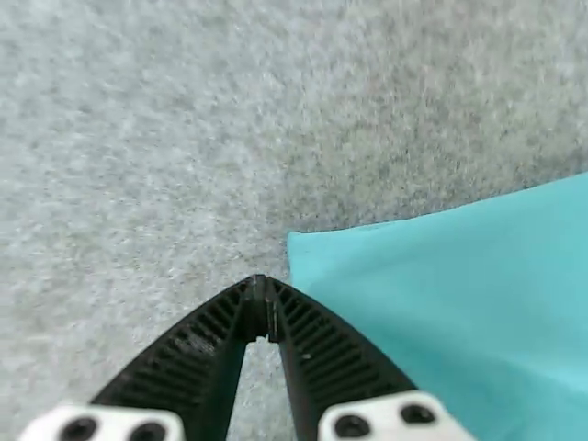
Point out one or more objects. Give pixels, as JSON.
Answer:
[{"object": "teal shirt", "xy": [459, 276]}]

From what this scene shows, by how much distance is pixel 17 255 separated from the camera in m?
0.16

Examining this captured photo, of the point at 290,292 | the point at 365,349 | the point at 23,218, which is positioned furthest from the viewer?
the point at 23,218

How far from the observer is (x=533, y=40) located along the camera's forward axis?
17.4cm

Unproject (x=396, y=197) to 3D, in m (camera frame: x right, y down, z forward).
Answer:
(0.046, -0.008, 0.170)

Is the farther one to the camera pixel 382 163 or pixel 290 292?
pixel 382 163

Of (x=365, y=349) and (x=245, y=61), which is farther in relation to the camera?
(x=245, y=61)

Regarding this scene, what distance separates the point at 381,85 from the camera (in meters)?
0.17

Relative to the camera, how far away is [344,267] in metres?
0.16

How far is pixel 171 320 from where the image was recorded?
6.38 inches

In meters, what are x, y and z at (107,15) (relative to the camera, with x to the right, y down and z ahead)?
(-0.067, -0.077, 0.160)

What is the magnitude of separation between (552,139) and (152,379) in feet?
0.58

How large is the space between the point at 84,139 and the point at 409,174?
0.13 meters

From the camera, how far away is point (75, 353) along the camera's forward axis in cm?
15.9

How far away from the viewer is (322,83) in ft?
0.55

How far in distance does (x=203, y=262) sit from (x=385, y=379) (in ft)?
0.31

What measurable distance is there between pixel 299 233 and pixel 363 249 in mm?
26

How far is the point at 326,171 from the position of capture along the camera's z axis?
167 millimetres
